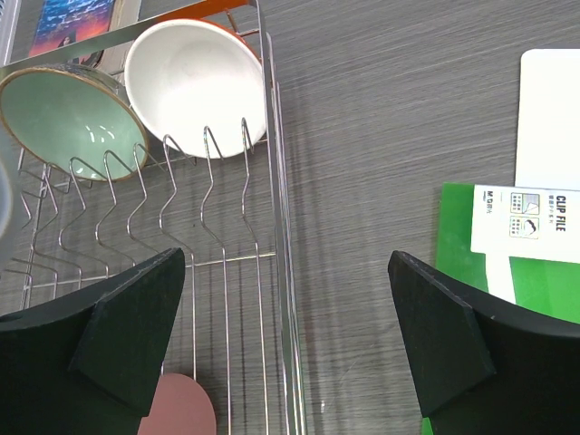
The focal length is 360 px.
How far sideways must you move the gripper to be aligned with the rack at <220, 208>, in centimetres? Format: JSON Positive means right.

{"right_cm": -6.7}

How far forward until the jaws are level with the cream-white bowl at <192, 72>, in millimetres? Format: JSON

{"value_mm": 183}

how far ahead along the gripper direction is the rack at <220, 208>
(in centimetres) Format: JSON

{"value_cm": 14.7}

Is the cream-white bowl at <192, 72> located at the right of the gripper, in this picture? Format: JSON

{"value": false}

